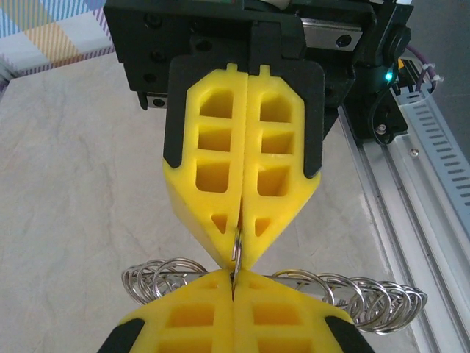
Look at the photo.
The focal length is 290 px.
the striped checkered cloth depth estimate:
668 millimetres
